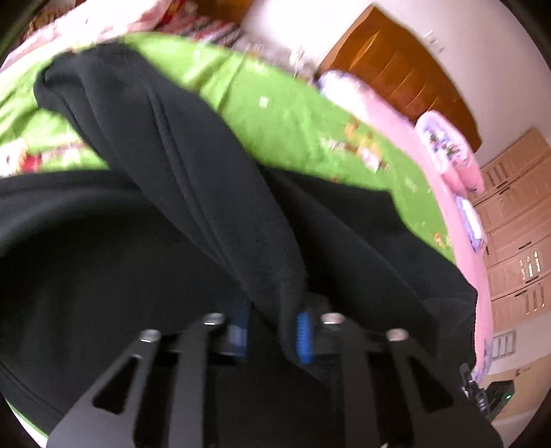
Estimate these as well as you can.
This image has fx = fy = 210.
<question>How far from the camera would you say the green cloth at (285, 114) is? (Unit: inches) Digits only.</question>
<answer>10.1</answer>
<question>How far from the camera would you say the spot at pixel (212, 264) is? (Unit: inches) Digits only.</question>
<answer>5.2</answer>
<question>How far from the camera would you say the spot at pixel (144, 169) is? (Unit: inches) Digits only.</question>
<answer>4.6</answer>
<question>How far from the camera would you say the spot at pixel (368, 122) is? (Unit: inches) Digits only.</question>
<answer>28.5</answer>
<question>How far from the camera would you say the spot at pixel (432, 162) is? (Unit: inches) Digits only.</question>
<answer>41.8</answer>
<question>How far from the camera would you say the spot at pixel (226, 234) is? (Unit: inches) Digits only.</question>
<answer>4.3</answer>
